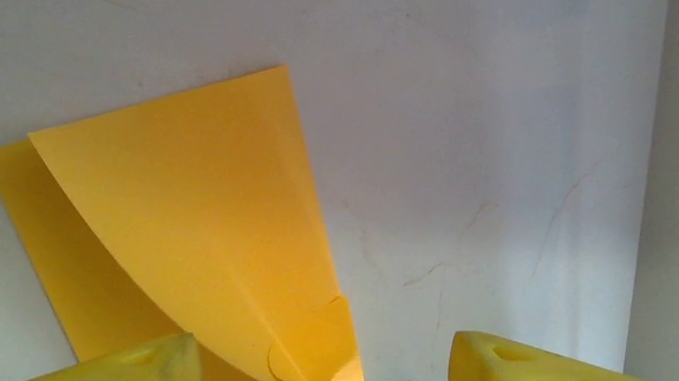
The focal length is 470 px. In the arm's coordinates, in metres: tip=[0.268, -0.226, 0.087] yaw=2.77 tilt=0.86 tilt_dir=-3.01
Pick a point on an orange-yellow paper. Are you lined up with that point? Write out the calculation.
Orange-yellow paper: pixel (165, 214)
Spot straight below the gripper: (161, 285)
Gap right in the picture ≈ 0.002 m
Gap up in the picture ≈ 0.022 m
Picture right, in the arm's axes = (cos(yaw), sin(yaw)) = (cos(2.77), sin(2.77)) = (-0.932, 0.363)
Picture up, in the arm's axes = (-sin(yaw), cos(yaw)) = (-0.363, -0.932)
Move = gap right × picture right + gap up × picture up = 0.002 × (-0.932, 0.363) + 0.022 × (-0.363, -0.932) = (-0.010, -0.020) m
Target = tip + move = (0.268, -0.226) + (-0.010, -0.020) = (0.258, -0.246) m
Length of the move = √((-0.010)² + (-0.020)²) = 0.022 m
Lined up (within 0.02 m)? 0.022 ≥ 0.02, so no
